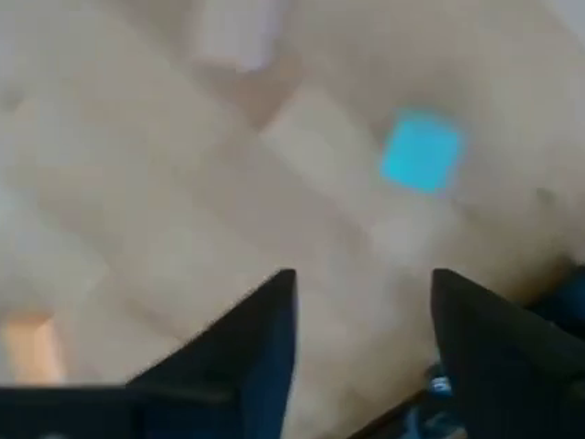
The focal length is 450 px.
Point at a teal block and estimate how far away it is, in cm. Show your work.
Position in the image: (421, 152)
Opposite edges: (405, 185), (439, 117)
Span in the image = √((439 − 405)² + (185 − 117)²) = 76 px
Actual span ≈ 3.9 cm
Distance = focal length × actual span / span in the image = 450 × 3.9 / 76 = 23.1 cm
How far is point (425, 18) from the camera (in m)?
0.208
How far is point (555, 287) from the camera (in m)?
0.257
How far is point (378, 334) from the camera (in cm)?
29.1
